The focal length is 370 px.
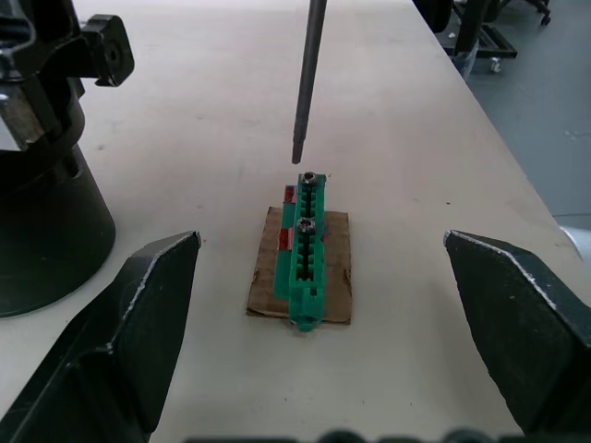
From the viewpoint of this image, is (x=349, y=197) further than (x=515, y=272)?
Yes

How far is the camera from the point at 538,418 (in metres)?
0.06

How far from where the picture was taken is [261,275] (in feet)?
0.34

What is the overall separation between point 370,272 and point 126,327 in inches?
2.70

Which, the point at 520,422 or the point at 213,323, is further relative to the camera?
the point at 213,323

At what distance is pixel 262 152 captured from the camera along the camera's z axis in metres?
0.15

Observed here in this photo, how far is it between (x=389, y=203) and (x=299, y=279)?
0.175ft

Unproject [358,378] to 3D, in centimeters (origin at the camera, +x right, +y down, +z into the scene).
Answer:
(1.6, 3.8, 8.5)

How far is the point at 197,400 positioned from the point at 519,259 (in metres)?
0.07

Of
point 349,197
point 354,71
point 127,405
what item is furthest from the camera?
point 354,71

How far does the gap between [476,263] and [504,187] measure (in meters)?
0.07

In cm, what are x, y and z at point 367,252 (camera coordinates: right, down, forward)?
(2.3, 1.1, 11.2)

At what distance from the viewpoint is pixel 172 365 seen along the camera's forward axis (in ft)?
0.27

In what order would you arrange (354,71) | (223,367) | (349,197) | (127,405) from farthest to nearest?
(354,71) > (349,197) > (223,367) > (127,405)

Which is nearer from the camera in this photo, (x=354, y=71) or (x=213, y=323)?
(x=213, y=323)

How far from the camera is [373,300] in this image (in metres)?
0.10

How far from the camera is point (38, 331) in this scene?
93mm

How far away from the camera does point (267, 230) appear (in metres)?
0.12

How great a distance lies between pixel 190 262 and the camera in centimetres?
9.8

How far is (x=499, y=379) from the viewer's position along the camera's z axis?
0.247 ft

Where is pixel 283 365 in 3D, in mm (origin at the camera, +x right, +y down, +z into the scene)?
(-2, 36, 87)

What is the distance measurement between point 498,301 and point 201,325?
7.0 centimetres

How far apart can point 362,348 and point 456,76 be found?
0.17 metres
